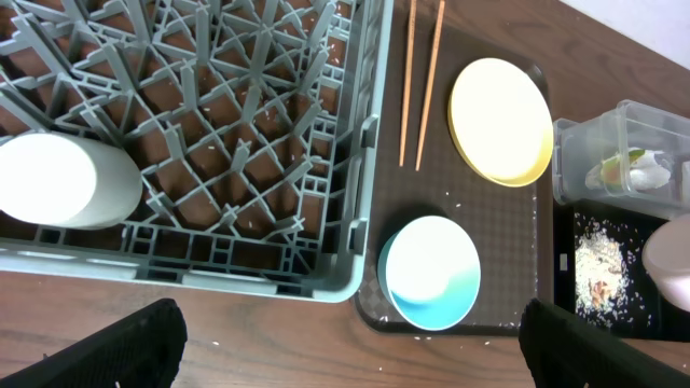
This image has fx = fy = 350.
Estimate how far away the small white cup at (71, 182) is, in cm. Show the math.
True size ≈ 6.0 cm
Edges: (71, 136), (71, 226)
Apparent size = 226 - 136 = 90 px
Depth = focal length × true size / apparent size = 350 × 6.0 / 90 = 23.3 cm
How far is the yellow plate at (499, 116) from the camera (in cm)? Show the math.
True size ≈ 17.9 cm
Edges: (500, 59), (500, 183)
Apparent size = 183 - 59 = 124 px
Depth = focal length × true size / apparent size = 350 × 17.9 / 124 = 50.5 cm
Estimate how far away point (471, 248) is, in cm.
39.5
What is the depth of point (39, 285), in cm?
28.8
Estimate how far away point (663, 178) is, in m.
0.603
